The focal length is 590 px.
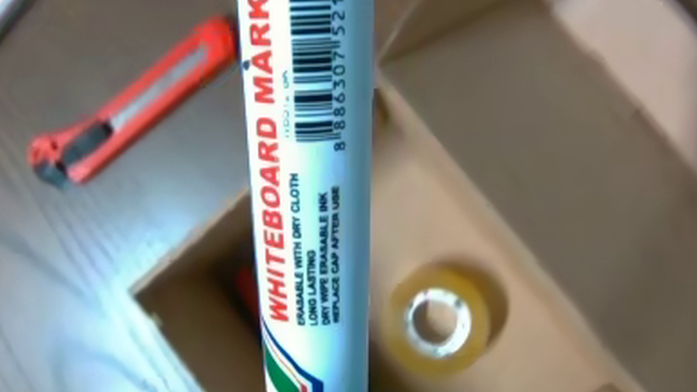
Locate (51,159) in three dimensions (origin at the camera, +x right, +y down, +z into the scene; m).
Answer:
(-0.178, -0.022, 0.341)

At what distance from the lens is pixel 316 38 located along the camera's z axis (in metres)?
0.063

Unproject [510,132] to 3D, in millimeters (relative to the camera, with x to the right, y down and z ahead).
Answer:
(65, -25, 246)

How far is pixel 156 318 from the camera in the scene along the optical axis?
243 mm

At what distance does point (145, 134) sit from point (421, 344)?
199mm

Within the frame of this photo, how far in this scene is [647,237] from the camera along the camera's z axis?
26.0 cm

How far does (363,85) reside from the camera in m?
0.067

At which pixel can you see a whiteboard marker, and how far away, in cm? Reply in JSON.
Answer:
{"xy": [307, 186], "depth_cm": 6.7}

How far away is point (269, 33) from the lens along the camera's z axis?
0.063 metres

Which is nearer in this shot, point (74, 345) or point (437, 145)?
point (437, 145)

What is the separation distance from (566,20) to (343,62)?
281 millimetres

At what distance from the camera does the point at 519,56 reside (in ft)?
0.906

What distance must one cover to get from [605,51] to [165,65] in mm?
234

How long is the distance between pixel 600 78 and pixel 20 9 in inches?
13.04

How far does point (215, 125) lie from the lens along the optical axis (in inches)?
13.25

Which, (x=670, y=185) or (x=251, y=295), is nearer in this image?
(x=670, y=185)

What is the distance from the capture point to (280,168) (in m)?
0.067

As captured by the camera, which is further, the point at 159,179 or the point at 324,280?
the point at 159,179
